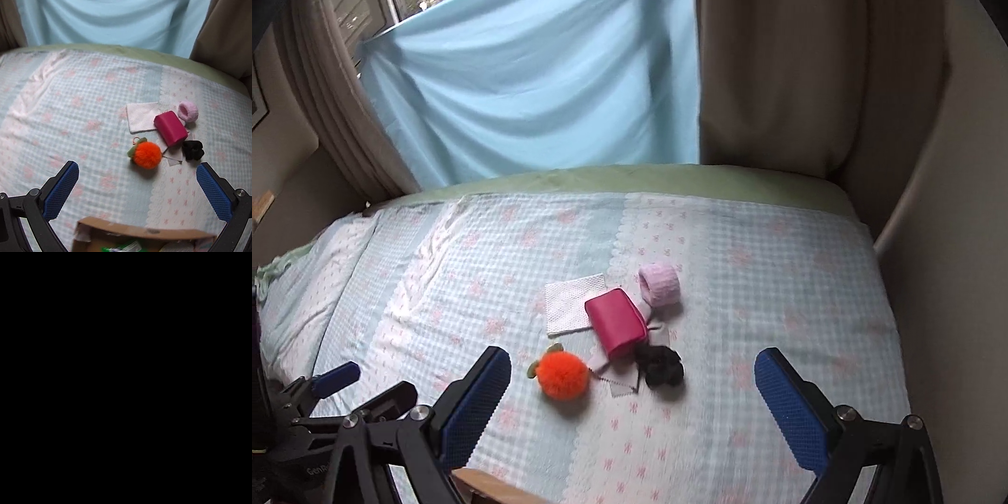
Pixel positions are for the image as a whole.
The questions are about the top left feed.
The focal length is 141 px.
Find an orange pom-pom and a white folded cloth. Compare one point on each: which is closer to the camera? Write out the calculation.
Orange pom-pom: at (147, 155), depth: about 33.0 cm
White folded cloth: at (140, 116), depth: about 44.0 cm
Compare the depths: 33.0 < 44.0
Answer: orange pom-pom
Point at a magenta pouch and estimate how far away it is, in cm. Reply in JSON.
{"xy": [171, 128], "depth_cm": 39.0}
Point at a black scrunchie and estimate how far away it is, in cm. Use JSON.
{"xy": [194, 151], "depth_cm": 36.7}
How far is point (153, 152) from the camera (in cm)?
33.5
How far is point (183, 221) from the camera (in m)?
0.306
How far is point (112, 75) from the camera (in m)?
0.508
